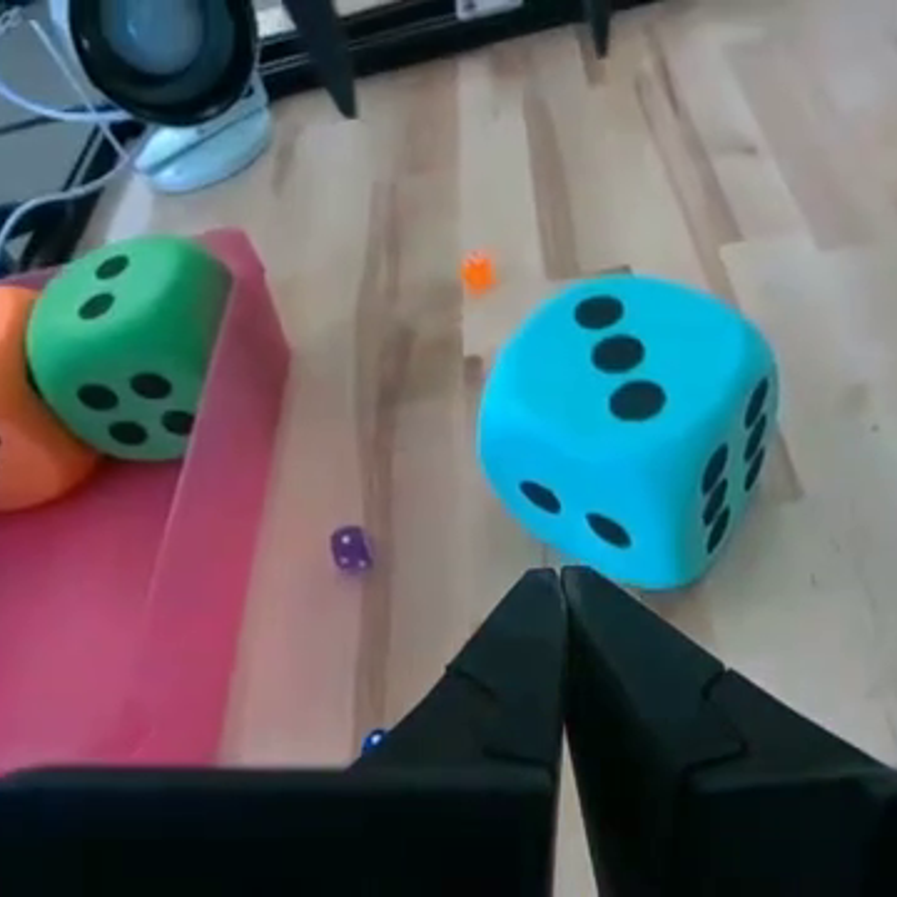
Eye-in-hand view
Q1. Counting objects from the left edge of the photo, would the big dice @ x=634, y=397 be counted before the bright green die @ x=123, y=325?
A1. no

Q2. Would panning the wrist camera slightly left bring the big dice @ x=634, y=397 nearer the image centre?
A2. no

